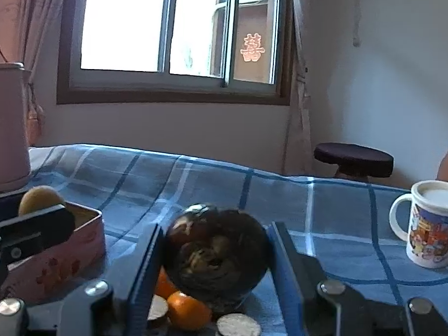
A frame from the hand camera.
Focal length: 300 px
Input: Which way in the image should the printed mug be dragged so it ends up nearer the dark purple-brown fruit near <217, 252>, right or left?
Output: left
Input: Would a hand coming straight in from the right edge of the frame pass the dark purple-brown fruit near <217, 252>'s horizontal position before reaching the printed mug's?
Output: no
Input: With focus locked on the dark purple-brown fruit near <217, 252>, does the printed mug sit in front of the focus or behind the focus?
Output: behind the focus
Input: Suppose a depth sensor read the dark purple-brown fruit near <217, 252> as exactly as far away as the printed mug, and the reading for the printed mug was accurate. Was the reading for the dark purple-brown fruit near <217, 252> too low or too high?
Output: too high
